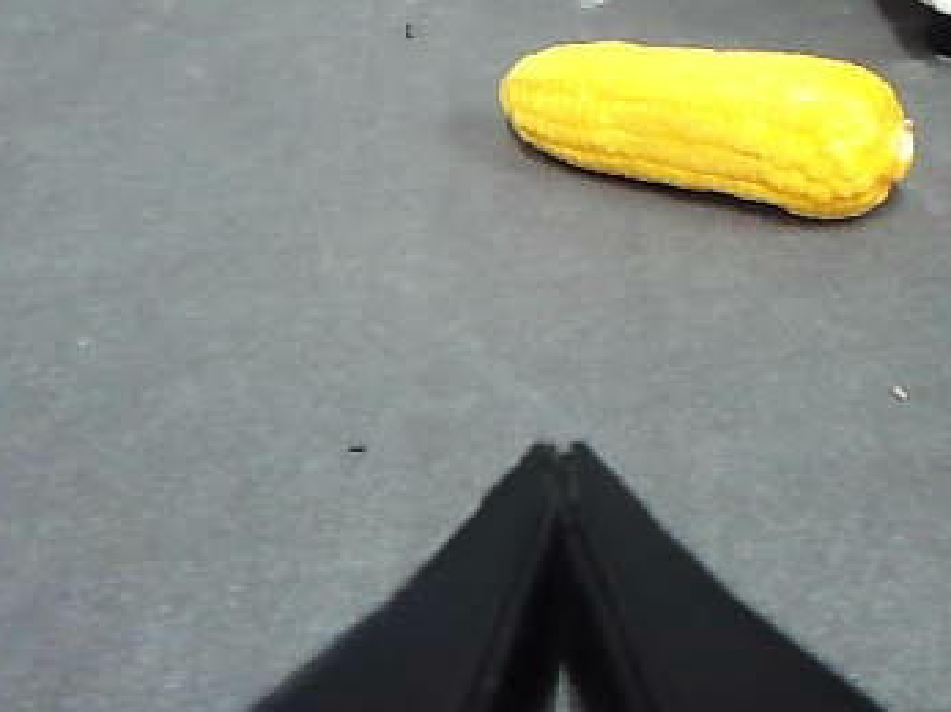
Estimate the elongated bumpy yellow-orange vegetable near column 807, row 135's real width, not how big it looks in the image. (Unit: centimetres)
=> 4.1
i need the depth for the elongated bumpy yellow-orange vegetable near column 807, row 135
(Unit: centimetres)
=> 34.3
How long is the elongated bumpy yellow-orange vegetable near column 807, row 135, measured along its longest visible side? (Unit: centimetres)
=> 13.0
